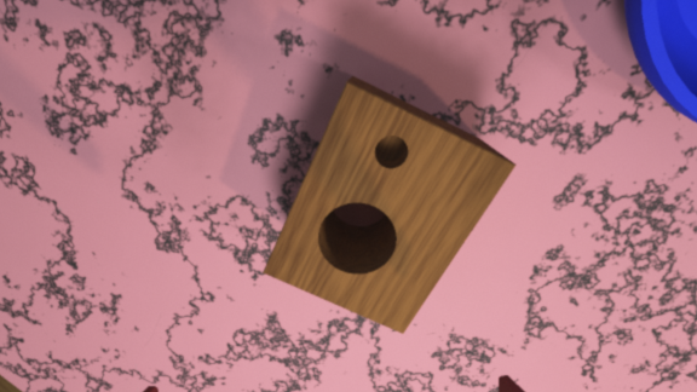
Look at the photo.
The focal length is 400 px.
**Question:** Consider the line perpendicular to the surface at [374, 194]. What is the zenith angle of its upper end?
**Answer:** 0 degrees

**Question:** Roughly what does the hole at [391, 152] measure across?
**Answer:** 1.1 centimeters

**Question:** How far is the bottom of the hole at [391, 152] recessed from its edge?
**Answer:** 1.1 centimeters

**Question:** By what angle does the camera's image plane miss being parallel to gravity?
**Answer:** 72 degrees

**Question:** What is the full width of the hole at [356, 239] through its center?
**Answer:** 3.0 centimeters

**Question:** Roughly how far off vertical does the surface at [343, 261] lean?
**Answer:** 0 degrees

